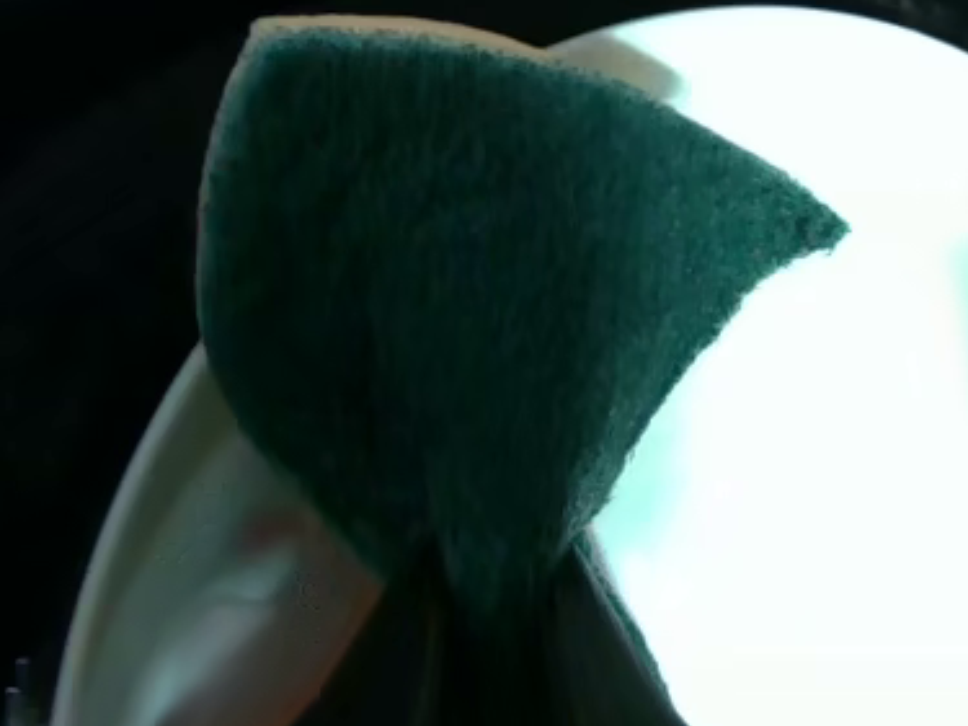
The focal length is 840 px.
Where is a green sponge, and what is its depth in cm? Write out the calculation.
Position in the image: (494, 236)
Endpoints: (286, 471), (590, 76)
Size in the image = √((590 - 286)² + (471 - 76)²) = 498 px
Real size ≈ 5.4 cm
Distance = focal length · real size / size in the image = 840 · 5.4 / 498 = 9.1 cm
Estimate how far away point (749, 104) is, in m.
0.125
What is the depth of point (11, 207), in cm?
9.8
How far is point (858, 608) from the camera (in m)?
0.135
